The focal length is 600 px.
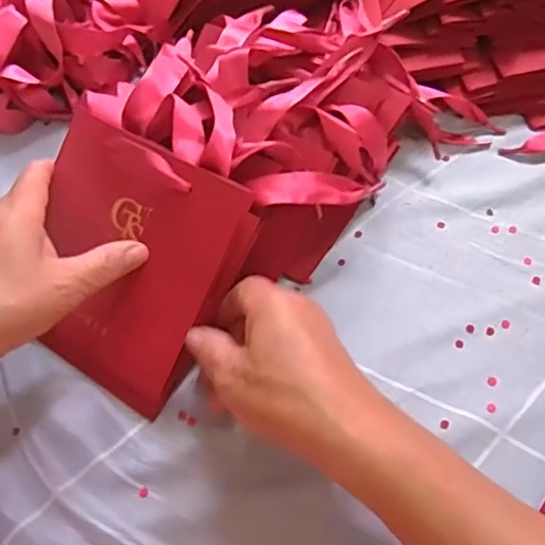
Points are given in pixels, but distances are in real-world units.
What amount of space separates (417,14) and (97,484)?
1.332 ft

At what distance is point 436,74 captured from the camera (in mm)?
467

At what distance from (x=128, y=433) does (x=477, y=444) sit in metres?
0.206

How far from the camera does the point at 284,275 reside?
40.4 centimetres

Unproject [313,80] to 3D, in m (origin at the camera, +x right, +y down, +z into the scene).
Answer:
(0.028, -0.129, 0.397)

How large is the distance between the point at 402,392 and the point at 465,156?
200mm

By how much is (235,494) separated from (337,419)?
10.2 centimetres

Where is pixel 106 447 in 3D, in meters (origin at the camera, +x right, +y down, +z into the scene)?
(-0.098, 0.103, 0.364)

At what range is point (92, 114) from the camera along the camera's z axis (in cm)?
38.3

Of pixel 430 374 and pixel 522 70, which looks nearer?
pixel 430 374

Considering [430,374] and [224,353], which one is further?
[430,374]

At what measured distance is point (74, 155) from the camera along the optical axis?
394 mm

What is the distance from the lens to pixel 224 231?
34.5cm

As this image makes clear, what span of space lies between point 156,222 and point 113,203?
0.035 meters

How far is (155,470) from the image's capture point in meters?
0.354

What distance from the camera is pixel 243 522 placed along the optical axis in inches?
13.17

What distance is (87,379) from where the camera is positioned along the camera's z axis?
1.262ft

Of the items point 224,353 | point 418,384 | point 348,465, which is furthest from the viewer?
point 418,384

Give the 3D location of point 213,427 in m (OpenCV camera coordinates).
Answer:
(-0.034, 0.090, 0.358)

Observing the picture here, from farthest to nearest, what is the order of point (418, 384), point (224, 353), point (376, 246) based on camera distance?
point (376, 246), point (418, 384), point (224, 353)

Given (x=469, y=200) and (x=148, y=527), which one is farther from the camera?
(x=469, y=200)

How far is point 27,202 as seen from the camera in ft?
1.133

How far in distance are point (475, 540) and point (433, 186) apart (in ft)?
0.881
